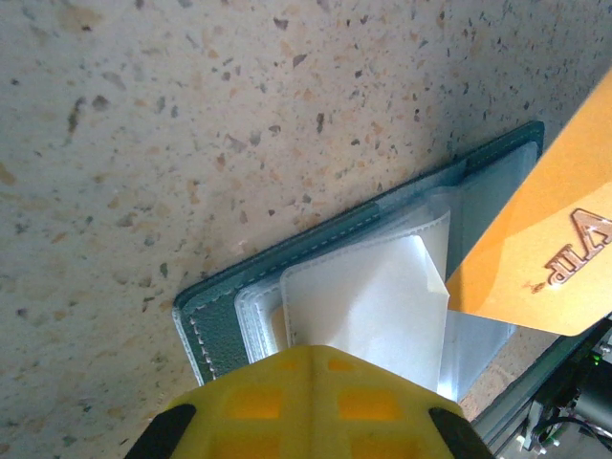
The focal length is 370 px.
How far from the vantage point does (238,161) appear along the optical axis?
0.075 m

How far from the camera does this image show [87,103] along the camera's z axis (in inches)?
2.20

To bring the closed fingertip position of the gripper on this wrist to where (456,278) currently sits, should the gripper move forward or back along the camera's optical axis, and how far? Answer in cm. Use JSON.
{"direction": "forward", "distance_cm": 1.8}

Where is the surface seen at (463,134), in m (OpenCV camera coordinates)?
(0.052, -0.031, 0.122)

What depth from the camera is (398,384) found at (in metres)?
0.071

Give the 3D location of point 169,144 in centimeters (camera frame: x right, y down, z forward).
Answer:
(-2.4, -1.5, 6.5)

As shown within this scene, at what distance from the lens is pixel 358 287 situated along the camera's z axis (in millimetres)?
92

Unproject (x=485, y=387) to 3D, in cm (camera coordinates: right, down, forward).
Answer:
(11.0, 9.8, 22.7)

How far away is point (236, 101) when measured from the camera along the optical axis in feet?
0.231

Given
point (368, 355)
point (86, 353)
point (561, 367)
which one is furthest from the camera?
point (561, 367)

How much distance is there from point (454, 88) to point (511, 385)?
0.251m

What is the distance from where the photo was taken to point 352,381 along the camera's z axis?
73mm

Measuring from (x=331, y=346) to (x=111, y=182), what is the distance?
6.5 cm

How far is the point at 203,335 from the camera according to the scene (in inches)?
3.13

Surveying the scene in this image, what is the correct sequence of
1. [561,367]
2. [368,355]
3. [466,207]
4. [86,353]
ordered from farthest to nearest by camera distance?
[561,367] → [466,207] → [368,355] → [86,353]

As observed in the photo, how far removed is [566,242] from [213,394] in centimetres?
9.3

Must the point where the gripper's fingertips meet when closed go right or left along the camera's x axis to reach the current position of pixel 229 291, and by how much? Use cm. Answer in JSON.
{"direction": "left", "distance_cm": 1.8}

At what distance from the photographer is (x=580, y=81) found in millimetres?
168

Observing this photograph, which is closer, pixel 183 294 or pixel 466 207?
pixel 183 294

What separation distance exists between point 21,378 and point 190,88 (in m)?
0.057

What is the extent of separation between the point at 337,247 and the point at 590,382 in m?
0.413

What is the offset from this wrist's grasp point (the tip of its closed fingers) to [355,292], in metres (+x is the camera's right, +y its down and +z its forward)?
(0.011, -0.019, -0.001)

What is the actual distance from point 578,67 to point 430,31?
0.110 m

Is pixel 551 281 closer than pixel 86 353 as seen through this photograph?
No

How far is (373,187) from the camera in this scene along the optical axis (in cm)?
10.2

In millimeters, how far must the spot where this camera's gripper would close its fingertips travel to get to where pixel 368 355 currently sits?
18

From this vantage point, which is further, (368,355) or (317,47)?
(368,355)
